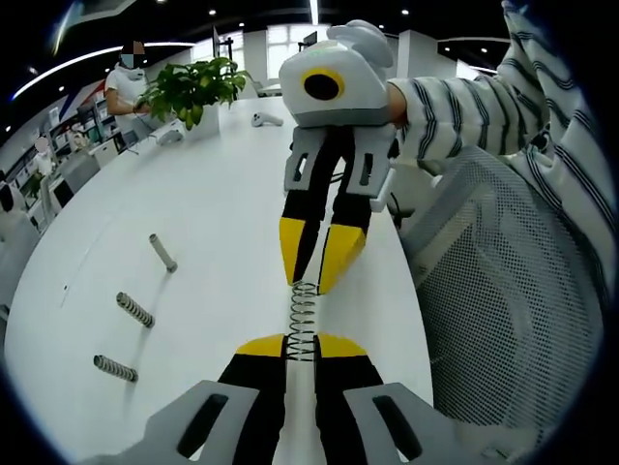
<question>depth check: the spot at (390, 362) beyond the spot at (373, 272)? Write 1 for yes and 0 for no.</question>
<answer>0</answer>
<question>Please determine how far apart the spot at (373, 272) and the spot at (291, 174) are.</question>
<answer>Somewhere around 15.0 centimeters.</answer>
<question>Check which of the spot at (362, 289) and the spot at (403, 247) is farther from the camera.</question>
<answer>The spot at (403, 247) is further.</answer>
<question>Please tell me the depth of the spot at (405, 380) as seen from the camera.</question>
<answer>Close to 14.2 centimeters.</answer>
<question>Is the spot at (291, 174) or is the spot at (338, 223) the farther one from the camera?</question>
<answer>Probably the spot at (291, 174).</answer>
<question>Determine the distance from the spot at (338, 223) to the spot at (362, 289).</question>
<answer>Looks like 11.6 centimeters.</answer>
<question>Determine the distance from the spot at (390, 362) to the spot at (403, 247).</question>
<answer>17.2 centimeters or so.</answer>
